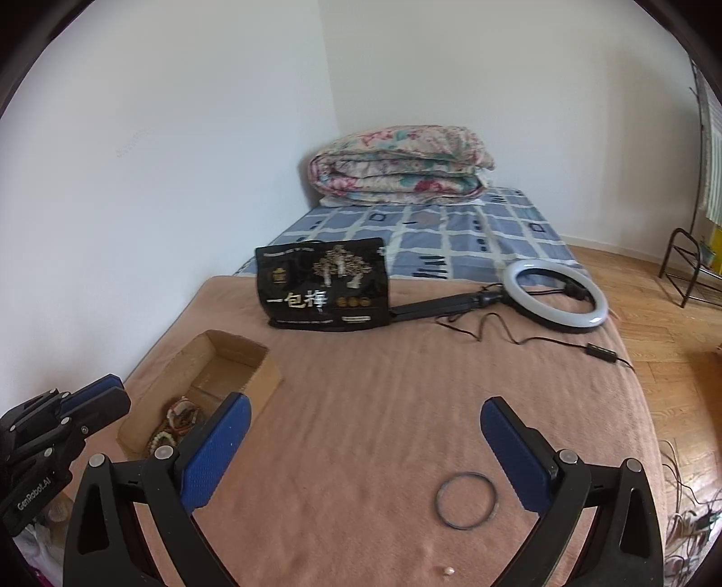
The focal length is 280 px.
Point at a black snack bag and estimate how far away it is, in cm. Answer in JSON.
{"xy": [312, 284], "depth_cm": 47.3}
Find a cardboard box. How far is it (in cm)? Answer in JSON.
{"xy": [216, 363], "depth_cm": 44.3}
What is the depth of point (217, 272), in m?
0.719
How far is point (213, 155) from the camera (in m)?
0.618
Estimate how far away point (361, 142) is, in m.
0.941
